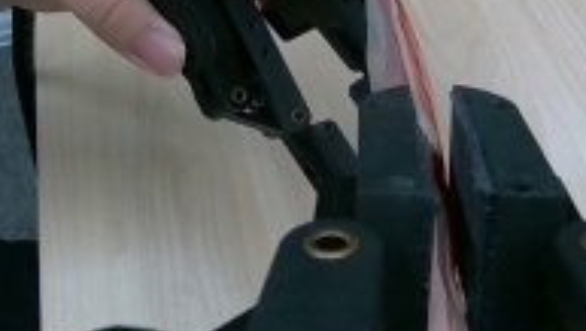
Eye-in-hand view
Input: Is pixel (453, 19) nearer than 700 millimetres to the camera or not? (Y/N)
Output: Y
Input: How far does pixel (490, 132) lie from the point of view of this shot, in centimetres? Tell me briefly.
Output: The distance between the lens and pixel (490, 132) is 9.1 centimetres.
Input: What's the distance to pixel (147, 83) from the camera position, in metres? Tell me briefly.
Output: The depth of pixel (147, 83) is 0.379 metres.
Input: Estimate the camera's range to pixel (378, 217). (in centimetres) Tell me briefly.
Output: From the lens, pixel (378, 217) is about 8.0 centimetres away.
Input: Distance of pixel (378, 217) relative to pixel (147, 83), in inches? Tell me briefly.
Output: distance from pixel (147, 83) to pixel (378, 217) is roughly 12.5 inches
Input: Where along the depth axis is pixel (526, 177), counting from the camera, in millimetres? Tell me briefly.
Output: Seen from the camera, pixel (526, 177) lies at a depth of 80 millimetres.
